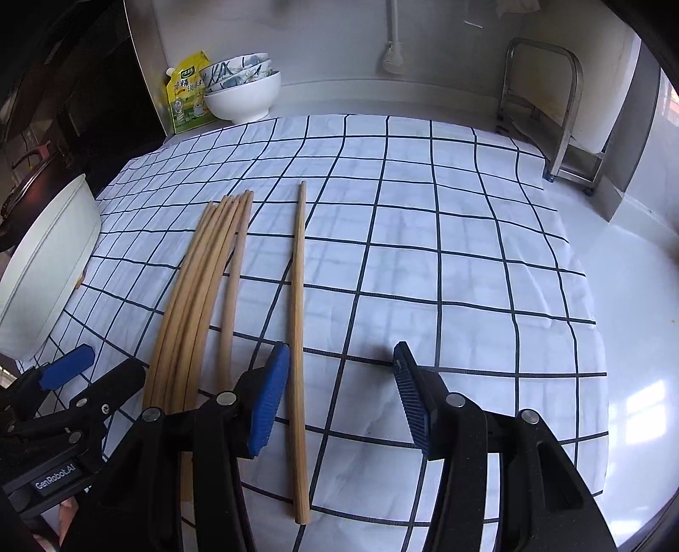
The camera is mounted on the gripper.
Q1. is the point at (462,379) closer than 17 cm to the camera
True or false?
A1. True

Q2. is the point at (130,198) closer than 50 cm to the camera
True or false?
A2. True

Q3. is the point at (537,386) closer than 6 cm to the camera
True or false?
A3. False

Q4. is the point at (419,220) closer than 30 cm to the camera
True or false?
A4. True

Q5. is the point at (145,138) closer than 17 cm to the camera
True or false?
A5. False

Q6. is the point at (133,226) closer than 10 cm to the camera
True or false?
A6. False

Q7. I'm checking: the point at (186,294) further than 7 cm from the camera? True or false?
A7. True

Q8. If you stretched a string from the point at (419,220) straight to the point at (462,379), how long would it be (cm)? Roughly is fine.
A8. The direct distance between the point at (419,220) and the point at (462,379) works out to 11 cm.

